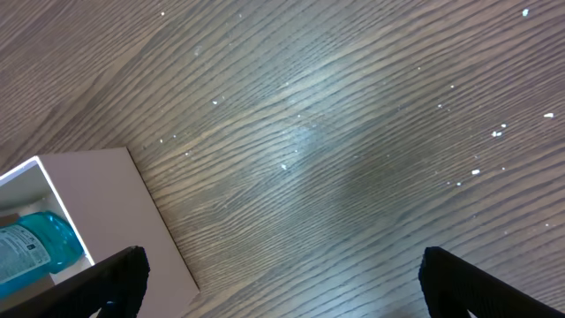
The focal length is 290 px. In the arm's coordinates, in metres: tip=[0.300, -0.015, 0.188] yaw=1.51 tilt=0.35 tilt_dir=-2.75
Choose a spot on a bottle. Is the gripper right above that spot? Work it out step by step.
Bottle: pixel (40, 244)
Going straight down, the gripper lands at: (312, 171)
Gap right in the image ≈ -0.294 m
Gap up in the image ≈ -0.085 m
Image right, in the arm's axes = (cos(yaw), sin(yaw)) = (cos(1.51), sin(1.51)) = (0.061, 0.998)
Image up, in the arm's axes = (-sin(yaw), cos(yaw)) = (-0.998, 0.061)
Move = gap right × image right + gap up × image up = -0.294 × (0.061, 0.998) + (-0.085) × (-0.998, 0.061) = (0.067, -0.299) m
New position = tip + move = (0.300, -0.015) + (0.067, -0.299) = (0.367, -0.314) m
Distance to move = √(0.067² + (-0.299)²) = 0.306 m
Lined up (within 0.02 m)? 0.306 ≥ 0.02, so no
